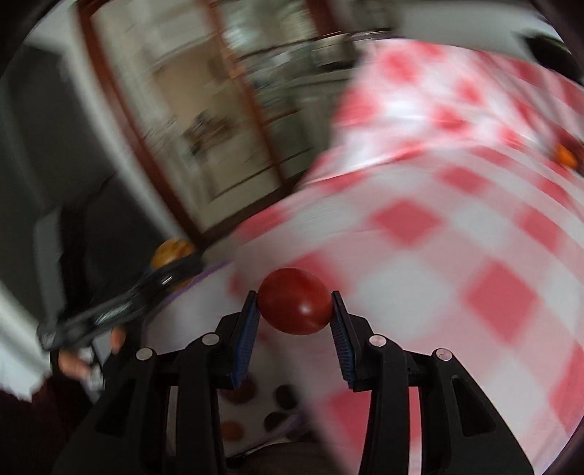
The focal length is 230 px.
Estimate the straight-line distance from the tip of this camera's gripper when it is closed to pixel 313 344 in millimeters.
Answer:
36

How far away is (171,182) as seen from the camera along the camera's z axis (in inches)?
55.55

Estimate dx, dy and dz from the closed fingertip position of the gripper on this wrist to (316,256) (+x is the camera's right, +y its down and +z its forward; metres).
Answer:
(0.019, -0.024, 0.065)

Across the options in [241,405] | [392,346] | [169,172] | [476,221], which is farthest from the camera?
[169,172]

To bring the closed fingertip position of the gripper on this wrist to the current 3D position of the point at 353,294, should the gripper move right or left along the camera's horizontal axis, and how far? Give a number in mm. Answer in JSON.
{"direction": "right", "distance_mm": 43}

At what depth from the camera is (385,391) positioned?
52 mm

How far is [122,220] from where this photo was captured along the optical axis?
111.2 centimetres

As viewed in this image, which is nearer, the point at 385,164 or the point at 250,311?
the point at 250,311

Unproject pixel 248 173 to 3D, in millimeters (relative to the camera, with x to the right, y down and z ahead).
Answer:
(-381, -590, 1822)

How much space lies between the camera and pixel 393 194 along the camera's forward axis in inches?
8.72

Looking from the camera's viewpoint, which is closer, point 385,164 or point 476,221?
point 476,221

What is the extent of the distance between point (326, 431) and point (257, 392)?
281 mm

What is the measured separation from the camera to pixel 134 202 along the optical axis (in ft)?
3.81

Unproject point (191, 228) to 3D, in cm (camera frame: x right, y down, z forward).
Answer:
(-76.2, -10.4, 157.8)

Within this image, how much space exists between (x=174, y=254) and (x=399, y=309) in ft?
0.60

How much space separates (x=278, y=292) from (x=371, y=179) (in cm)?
20.4

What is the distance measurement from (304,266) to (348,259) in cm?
3.7

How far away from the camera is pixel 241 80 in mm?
1117

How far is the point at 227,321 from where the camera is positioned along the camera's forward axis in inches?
3.67

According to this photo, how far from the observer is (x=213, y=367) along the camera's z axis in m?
0.07

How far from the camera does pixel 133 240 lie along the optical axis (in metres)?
1.21

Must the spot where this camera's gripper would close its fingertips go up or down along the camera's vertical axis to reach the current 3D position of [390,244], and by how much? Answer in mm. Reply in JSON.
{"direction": "up", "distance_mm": 35}

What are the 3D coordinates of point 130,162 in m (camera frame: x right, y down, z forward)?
(-1.015, -0.505, 1.077)

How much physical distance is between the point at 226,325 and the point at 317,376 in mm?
73

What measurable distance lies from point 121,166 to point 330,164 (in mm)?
1388

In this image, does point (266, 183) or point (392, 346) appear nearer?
point (392, 346)

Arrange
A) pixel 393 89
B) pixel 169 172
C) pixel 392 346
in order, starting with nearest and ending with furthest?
pixel 392 346 → pixel 393 89 → pixel 169 172
